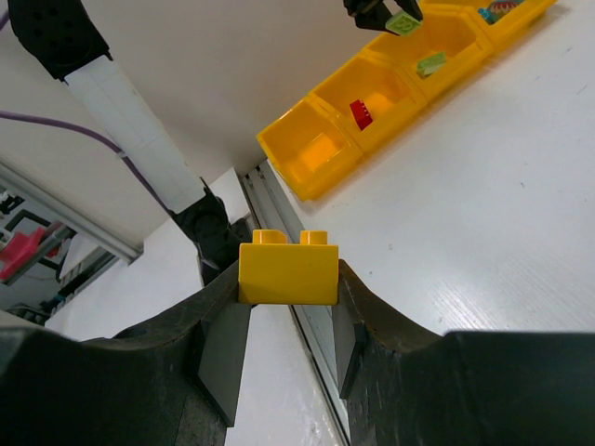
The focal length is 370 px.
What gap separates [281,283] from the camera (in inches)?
4.44

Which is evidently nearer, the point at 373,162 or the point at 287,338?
the point at 287,338

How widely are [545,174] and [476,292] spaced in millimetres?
156

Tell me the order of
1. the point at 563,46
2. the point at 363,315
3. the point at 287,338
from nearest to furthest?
the point at 363,315
the point at 287,338
the point at 563,46

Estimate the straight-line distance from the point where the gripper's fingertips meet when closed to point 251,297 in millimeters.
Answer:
37

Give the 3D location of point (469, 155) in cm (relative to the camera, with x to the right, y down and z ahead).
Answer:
(21.1, -8.3, 46.6)

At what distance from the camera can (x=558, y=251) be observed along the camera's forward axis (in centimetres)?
33.7

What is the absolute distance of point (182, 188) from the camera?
46.3 cm

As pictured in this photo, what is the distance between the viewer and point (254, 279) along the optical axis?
0.113m

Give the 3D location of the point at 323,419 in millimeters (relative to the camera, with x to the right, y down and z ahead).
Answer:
(17, 197, 358)

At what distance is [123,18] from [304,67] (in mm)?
336

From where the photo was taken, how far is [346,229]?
1.676 feet

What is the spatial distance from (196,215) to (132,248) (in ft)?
1.356

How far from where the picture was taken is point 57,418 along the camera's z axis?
0.039 meters

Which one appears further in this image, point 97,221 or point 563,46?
point 97,221

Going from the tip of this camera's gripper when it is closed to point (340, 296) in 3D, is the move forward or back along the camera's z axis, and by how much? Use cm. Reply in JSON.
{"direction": "back", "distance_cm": 3.9}

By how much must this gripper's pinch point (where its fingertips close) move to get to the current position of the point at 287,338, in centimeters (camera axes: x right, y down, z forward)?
(-1.6, 12.4, 29.1)

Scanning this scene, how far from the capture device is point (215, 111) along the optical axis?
2.415 ft

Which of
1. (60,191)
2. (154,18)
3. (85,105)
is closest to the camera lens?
(85,105)

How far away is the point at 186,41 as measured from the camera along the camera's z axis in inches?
25.83

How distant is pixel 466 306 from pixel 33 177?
2.485ft

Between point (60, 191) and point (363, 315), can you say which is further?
point (60, 191)

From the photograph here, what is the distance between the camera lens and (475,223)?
40.3 cm

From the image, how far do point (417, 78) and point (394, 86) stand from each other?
5.9 centimetres

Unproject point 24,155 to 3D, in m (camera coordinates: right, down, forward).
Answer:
(-0.516, -0.119, 0.663)

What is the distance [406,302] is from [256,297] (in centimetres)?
31.1

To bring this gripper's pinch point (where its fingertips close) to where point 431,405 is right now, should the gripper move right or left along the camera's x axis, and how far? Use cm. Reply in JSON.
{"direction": "right", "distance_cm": 2.0}
